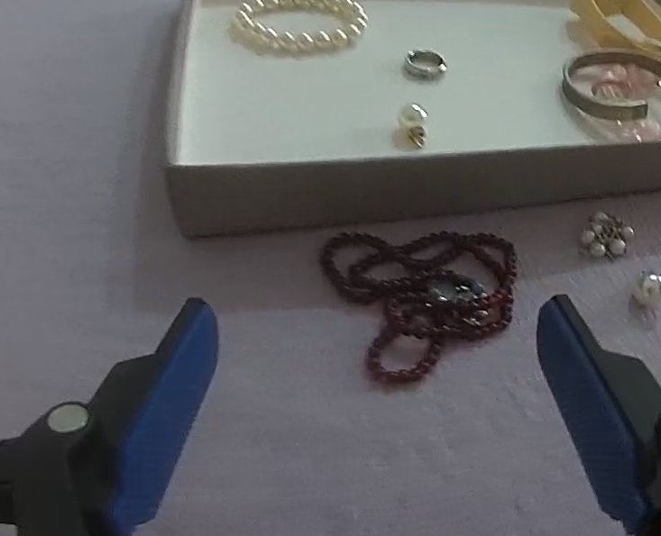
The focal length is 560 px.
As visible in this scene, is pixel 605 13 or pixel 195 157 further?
pixel 605 13

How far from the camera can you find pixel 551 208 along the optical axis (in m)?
0.217

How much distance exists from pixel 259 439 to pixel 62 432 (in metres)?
0.088

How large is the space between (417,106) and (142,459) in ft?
0.645

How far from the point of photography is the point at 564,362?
0.098 metres

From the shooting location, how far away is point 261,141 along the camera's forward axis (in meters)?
0.232

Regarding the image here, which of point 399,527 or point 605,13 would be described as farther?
point 605,13

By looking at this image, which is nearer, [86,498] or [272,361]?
[86,498]

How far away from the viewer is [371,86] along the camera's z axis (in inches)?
10.30

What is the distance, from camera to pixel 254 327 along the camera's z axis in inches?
7.12

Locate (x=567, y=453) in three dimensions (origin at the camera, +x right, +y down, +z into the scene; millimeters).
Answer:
(72, 61, 156)

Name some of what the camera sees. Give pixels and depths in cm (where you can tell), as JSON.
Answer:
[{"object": "dark red bead necklace", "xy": [427, 294]}, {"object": "single pearl", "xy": [648, 289], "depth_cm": 18.6}, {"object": "tray", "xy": [472, 199], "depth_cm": 20.5}]

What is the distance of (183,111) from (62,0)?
179 millimetres

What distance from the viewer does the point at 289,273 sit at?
0.640 ft

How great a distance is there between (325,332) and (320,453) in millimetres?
42

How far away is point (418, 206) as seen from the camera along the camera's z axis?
0.665ft

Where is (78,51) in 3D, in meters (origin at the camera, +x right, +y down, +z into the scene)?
(-0.146, -0.116, 0.275)

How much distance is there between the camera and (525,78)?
0.902ft
